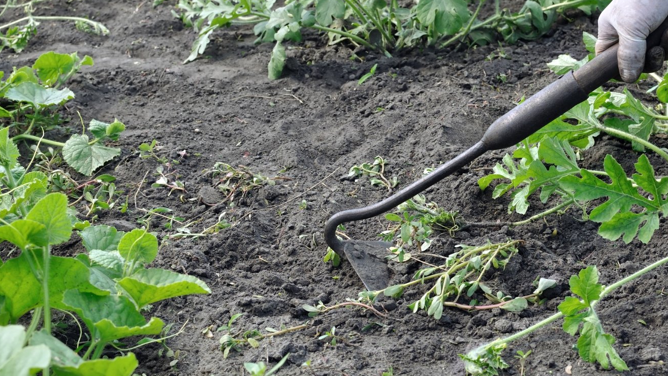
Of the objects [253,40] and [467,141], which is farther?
[253,40]

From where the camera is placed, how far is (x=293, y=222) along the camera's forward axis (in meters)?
2.62

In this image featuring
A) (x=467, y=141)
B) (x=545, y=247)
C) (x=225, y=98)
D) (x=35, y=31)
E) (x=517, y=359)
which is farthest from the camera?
(x=35, y=31)

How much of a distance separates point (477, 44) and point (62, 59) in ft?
6.98

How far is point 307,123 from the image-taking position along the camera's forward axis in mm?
3298

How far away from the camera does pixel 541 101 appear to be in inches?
80.9

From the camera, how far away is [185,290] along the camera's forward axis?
1709 millimetres

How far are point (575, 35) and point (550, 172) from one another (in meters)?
1.89

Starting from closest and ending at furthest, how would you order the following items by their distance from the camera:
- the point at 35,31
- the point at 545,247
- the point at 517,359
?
the point at 517,359 < the point at 545,247 < the point at 35,31

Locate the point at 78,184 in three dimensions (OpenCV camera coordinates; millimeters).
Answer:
(-1072, -16, 2891)

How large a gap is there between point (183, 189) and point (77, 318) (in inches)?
33.4

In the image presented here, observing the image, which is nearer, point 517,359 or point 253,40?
point 517,359

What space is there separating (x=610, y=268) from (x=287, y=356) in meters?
1.12

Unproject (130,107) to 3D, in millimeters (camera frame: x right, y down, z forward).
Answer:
(-1049, -415, 3536)

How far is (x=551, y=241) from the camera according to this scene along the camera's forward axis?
7.80 ft

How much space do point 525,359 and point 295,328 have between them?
26.9 inches

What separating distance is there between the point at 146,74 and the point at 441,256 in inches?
88.7

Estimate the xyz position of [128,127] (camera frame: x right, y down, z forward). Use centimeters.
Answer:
(-100, -29, 333)

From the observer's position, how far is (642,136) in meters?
2.45

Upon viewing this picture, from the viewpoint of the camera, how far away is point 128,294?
5.72 feet

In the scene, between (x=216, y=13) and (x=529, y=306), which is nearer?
(x=529, y=306)

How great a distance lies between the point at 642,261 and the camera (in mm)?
2197

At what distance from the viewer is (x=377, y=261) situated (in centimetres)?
238
